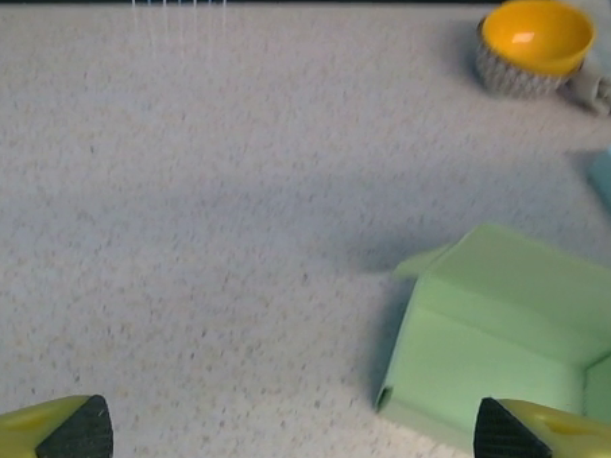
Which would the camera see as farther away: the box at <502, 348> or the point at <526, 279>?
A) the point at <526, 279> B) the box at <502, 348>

B)

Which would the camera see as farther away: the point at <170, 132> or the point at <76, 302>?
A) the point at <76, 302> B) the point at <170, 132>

B)

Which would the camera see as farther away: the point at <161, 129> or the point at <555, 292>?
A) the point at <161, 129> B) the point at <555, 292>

A)

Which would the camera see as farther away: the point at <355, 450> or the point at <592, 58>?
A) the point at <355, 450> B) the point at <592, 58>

B)

